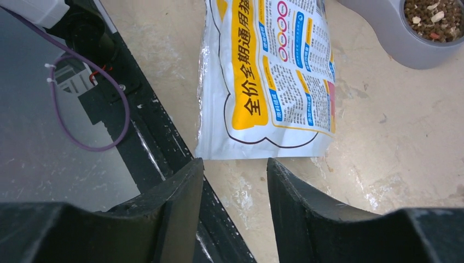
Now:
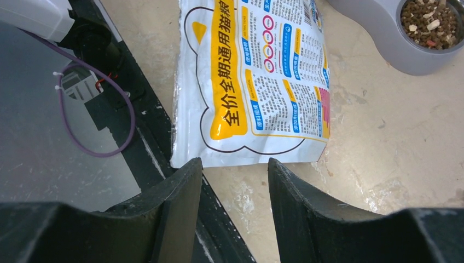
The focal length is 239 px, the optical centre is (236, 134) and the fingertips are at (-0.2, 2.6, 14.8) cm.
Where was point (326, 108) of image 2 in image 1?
[332, 102]
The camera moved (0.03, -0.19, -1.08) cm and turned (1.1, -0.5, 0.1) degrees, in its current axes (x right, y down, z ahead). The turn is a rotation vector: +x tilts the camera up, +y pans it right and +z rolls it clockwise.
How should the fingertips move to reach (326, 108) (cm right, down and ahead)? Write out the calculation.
Match in image 1: (332, 102)
Lens distortion: small
Without the rotation = (332, 102) rotated by (-1.1, 0.5, -0.1) degrees = (334, 106)
Shift in x = 334 - 326 = 8 px, too small to triangulate
Depth by eye ≈ 34.8 cm
Right of the camera = (x - centre x) · depth / focal length = (326 - 236) · 34.8 / 239 = 13.1 cm
Down from the camera = (y - centre y) · depth / focal length = (108 - 134) · 34.8 / 239 = -3.8 cm
Offset = (right, down, depth) - fingertips = (13.1, -3.8, 34.8) - (-0.2, 2.6, 14.8) = (13.3, -6.4, 20.0) cm
If I closed now, would that point be between the fingertips? no
